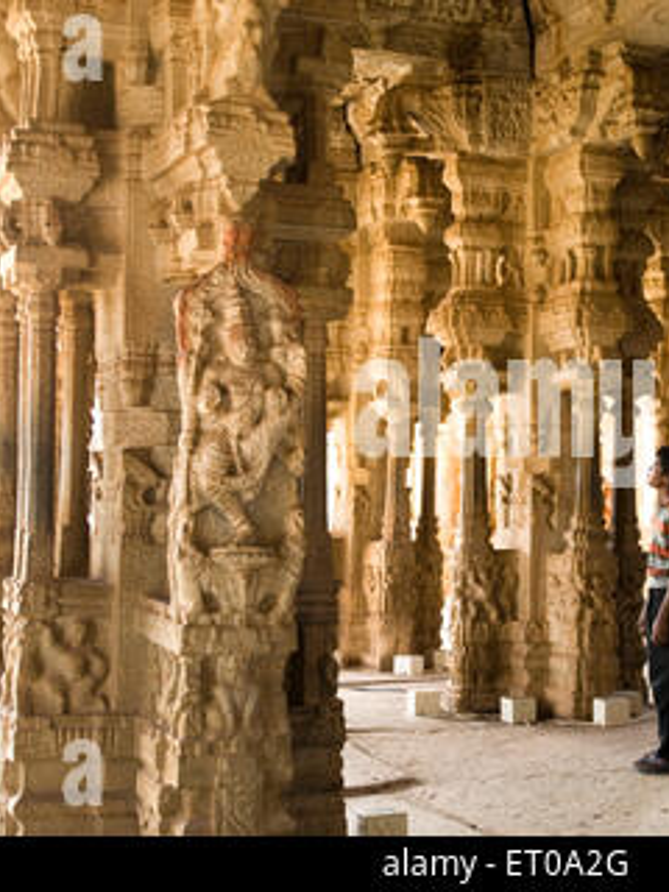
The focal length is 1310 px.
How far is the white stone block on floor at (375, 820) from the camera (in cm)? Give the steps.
Endpoints: (349, 822), (409, 822)
True size ≈ 29.3 cm
Size in pixels = 409 - 349 = 60 px
Distance = focal length * true size / size in pixels = 1310 * 29.3 / 60 = 639.7 cm
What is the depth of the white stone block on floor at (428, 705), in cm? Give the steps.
Endpoints: (406, 703), (444, 703)
True size ≈ 31.4 cm
Size in pixels = 444 - 406 = 38 px
Distance = focal length * true size / size in pixels = 1310 * 31.4 / 38 = 1082.5 cm
